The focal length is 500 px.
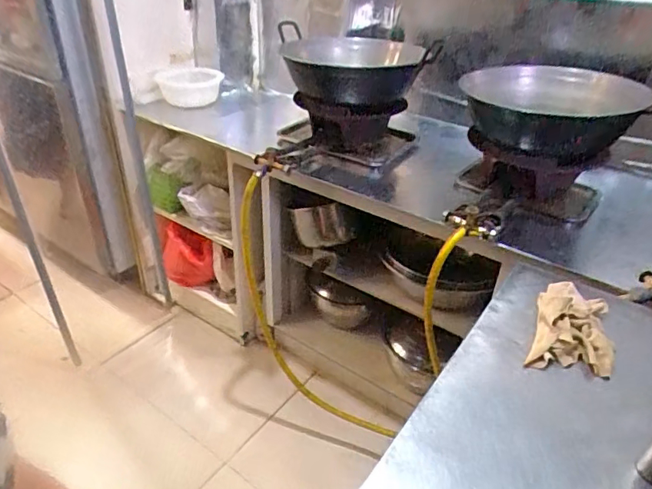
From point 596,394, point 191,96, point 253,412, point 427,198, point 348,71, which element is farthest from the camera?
point 253,412

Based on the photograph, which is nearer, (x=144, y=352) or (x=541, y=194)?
(x=541, y=194)

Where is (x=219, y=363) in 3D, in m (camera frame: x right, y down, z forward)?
(-0.361, 0.402, 1.686)

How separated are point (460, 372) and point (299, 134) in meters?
0.832

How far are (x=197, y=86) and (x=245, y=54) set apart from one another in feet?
0.952

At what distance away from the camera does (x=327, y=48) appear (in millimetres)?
1358

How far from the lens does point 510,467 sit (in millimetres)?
589

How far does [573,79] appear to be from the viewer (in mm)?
1240

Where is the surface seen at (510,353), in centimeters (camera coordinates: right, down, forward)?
(27.2, 16.1, 73.6)

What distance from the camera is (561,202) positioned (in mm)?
1194

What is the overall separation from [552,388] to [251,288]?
1140 mm

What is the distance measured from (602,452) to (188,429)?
1.233 metres

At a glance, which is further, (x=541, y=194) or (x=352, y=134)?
(x=352, y=134)

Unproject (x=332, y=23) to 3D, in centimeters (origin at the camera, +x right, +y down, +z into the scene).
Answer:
(2.1, -70.6, 158.9)

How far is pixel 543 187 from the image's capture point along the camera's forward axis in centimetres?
113.9

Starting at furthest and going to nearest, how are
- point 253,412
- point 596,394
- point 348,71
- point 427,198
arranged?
point 253,412 > point 427,198 > point 348,71 > point 596,394

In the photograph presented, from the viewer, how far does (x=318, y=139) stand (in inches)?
55.53

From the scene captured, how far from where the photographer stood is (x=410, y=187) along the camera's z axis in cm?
125.4

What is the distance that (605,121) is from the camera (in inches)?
38.79

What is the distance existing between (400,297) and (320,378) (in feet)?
1.515

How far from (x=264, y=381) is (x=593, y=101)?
1226 mm

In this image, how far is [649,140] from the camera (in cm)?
130.8
